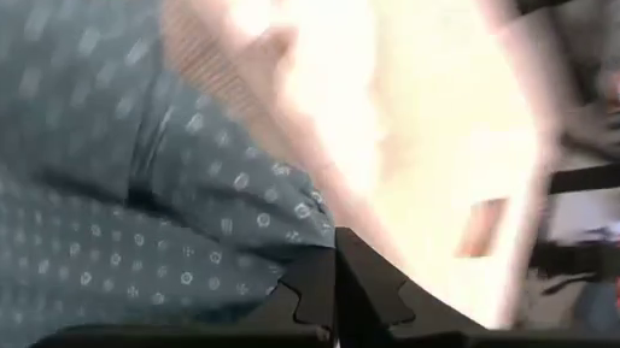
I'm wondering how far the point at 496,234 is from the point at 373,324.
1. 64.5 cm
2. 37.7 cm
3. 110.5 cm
2
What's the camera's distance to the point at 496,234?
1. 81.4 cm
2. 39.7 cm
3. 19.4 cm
2
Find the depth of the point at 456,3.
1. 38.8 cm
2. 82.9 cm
1
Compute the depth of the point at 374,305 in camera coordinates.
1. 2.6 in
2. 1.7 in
1
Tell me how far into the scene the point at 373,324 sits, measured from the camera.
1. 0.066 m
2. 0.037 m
1
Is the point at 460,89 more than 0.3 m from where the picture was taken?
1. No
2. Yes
2
